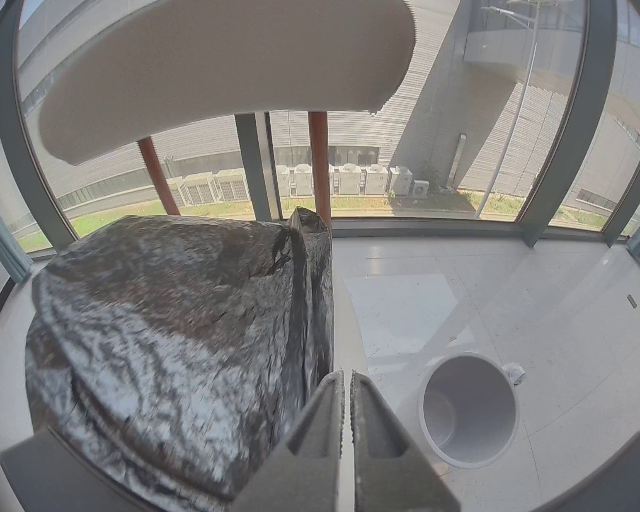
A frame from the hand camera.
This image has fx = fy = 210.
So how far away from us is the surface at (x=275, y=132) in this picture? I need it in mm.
Roughly 729 millimeters.
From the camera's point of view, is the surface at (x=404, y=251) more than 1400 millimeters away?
no
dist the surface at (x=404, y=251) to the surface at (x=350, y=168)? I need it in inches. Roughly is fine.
It comes to 18 inches.
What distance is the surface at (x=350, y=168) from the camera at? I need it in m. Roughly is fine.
About 0.85 meters from the camera.
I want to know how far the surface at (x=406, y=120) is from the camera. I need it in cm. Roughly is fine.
Maybe 71 centimeters.
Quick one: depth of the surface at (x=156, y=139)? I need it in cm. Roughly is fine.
Roughly 66 centimeters from the viewpoint.
